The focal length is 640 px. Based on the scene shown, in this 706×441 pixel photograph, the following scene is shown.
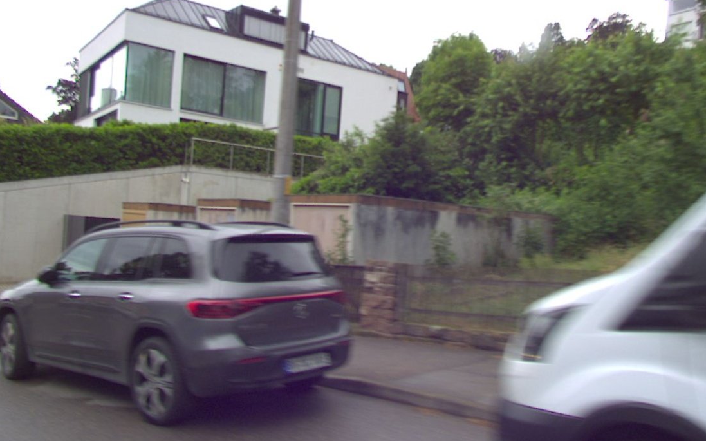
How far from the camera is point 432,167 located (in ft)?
65.0

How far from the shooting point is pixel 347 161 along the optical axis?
70.1 feet

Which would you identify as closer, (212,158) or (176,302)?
(176,302)

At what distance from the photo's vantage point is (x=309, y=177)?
84.6 feet

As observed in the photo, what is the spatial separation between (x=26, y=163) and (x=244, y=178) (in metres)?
7.02

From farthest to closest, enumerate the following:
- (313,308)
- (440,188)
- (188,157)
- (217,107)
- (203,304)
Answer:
(217,107), (188,157), (440,188), (313,308), (203,304)

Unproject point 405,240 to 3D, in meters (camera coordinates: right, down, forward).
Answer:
(1.08, 0.40, 13.24)

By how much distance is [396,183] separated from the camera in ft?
63.5

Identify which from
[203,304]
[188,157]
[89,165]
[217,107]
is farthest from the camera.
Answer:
[217,107]

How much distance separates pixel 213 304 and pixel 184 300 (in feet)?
0.98

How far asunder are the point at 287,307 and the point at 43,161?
18.4 meters

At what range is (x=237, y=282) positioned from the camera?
5113 millimetres

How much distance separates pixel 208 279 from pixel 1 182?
59.2ft

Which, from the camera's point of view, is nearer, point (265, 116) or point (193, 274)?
point (193, 274)

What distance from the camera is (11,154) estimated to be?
20.4 metres

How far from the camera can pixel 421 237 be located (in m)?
13.5

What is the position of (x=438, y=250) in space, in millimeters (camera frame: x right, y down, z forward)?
(1835, 636, 13670)

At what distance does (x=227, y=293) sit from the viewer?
5.03m

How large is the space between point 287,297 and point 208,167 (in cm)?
1897

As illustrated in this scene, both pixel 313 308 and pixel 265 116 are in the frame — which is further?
pixel 265 116

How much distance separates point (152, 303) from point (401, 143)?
15.0m

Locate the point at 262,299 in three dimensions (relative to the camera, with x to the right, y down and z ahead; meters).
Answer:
(-0.72, 0.61, 5.12)

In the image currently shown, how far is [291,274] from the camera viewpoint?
17.7 feet
